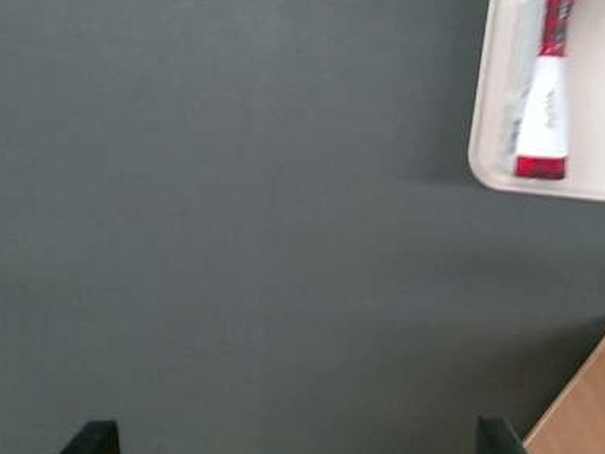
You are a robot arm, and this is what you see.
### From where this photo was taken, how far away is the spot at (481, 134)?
545 mm

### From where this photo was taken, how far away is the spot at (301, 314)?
612 mm

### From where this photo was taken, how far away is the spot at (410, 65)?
543 mm

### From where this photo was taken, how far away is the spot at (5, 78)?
598 mm

